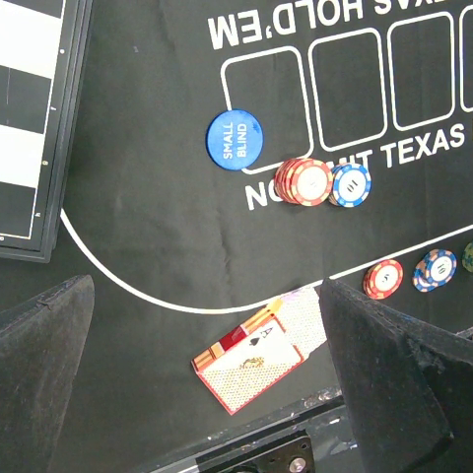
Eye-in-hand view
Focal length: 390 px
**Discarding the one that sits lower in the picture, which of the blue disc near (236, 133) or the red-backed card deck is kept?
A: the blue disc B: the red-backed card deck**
A

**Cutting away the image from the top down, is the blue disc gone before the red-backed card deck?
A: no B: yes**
B

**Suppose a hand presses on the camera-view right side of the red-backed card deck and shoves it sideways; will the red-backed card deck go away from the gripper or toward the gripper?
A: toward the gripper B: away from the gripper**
A

